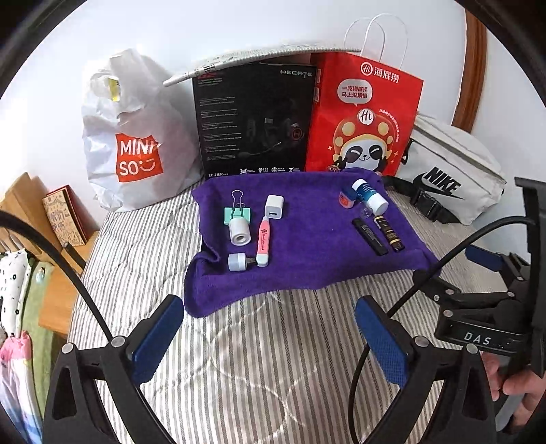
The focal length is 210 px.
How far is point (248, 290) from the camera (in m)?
0.248
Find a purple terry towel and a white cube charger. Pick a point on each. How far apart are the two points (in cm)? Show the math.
Purple terry towel: at (317, 248), depth ≈ 30.2 cm
White cube charger: at (273, 204), depth ≈ 32.6 cm
Difference in the image plane ≈ 9.3 cm
Depth difference = 32.6 - 30.2 = 2.4 cm
Straight-line distance = √(difference in the image plane² + depth difference²) = √(9.3² + 2.4²) = 9.6 cm
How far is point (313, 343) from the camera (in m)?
0.217
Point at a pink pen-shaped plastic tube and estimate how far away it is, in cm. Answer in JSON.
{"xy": [262, 256], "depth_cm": 27.7}
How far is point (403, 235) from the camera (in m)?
0.305
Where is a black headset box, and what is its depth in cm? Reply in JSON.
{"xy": [253, 111], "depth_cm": 31.7}
